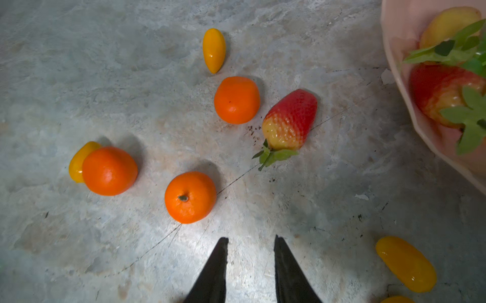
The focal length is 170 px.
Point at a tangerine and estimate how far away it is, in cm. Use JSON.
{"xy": [189, 197], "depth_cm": 14.0}
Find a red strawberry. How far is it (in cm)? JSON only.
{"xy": [438, 82], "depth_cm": 11.5}
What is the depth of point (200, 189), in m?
0.143
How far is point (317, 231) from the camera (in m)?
0.152
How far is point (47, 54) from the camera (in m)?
0.213
